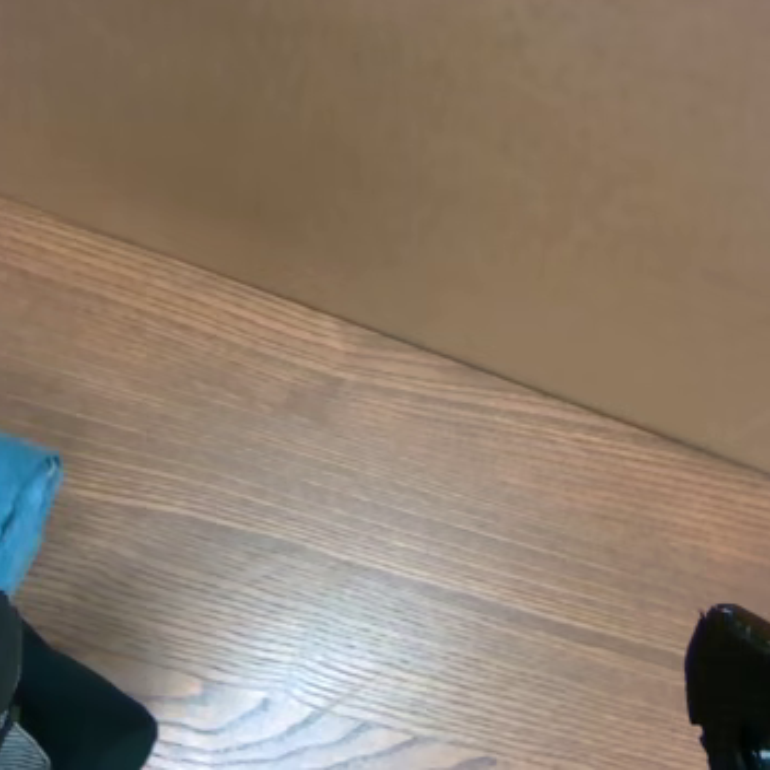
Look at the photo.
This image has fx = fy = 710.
the black cloth near (90, 727) ahead of fingertips along the gripper's axis = 0.148 meters
sideways move to the black cloth near (90, 727) = 0.123 meters left
Image-frame vertical shift to point the fingers at the black cloth near (90, 727) = down
